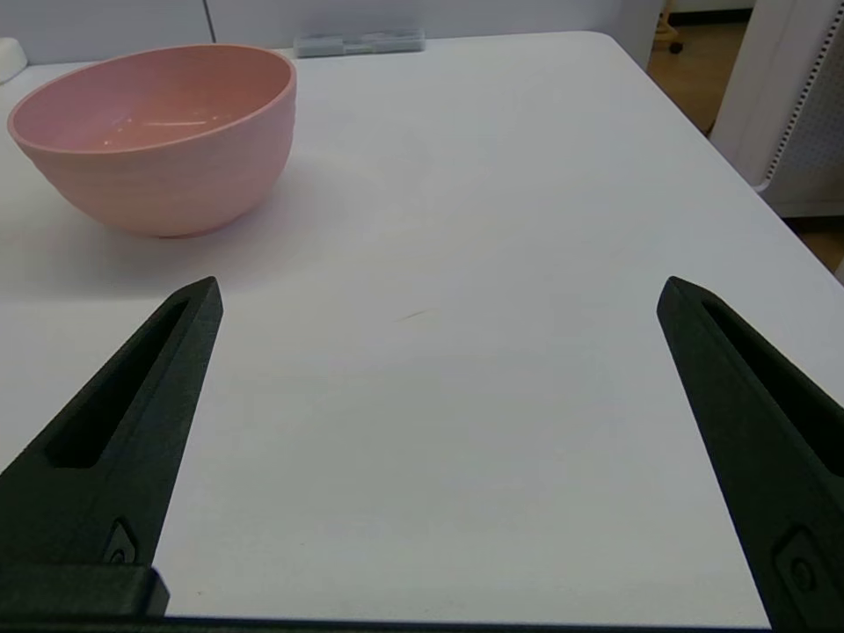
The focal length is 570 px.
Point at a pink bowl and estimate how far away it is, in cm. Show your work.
Position in the image: (183, 156)
Edges: (31, 159), (292, 128)
Apparent size = √((292 − 31)² + (159 − 128)²) = 263 px
Real size ≈ 14.0 cm
Distance from the camera = focal length × real size / apparent size = 570 × 14.0 / 263 = 30.3 cm
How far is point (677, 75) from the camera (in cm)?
216.5
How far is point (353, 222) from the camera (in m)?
0.379
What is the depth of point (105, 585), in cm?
6.3
